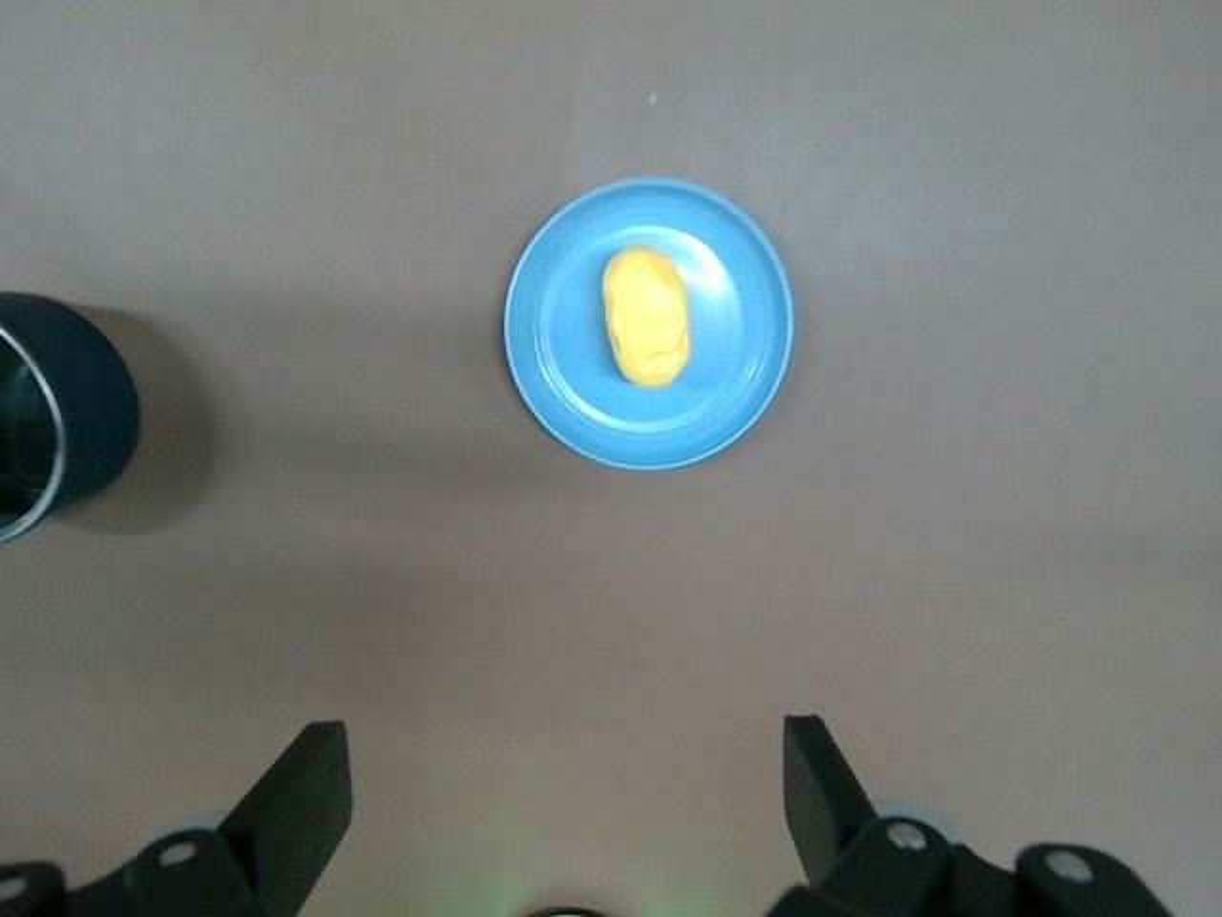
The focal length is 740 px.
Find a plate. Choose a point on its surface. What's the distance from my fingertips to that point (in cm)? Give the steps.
Where the fingertips would meet: pixel (567, 730), depth: about 16.4 cm
Plate: pixel (625, 425), depth: about 53.7 cm
Ahead = object depth - fingertip depth = 53.7 - 16.4 = 37.3 cm
Right of the fingertips: about 1.8 cm
Down from the fingertips: about -8.6 cm
Straight-line distance = sqrt(ahead^2 + right^2 + down^2) = sqrt(37.3^2 + 1.8^2 + (-8.6)^2) = 38.3 cm
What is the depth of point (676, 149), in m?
0.496
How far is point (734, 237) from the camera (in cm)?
50.2
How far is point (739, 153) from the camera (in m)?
0.496
